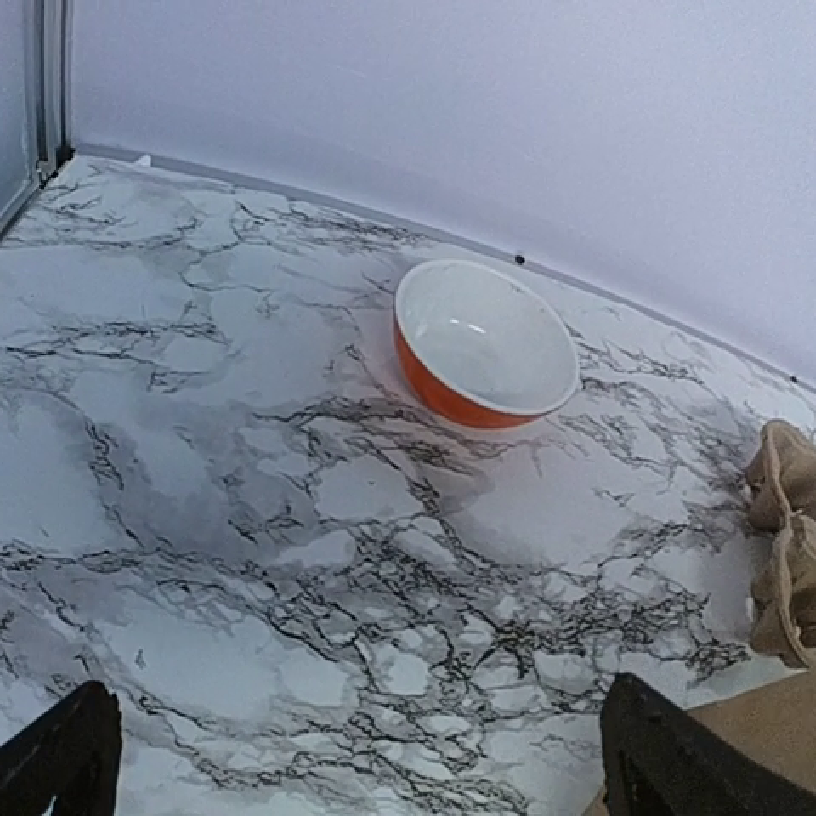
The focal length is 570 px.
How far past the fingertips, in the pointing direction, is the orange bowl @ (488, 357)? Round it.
Still 0.27 metres.
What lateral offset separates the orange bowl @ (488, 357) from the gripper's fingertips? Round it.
My estimate is 0.08 metres to the right.
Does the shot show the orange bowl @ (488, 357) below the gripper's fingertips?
No.
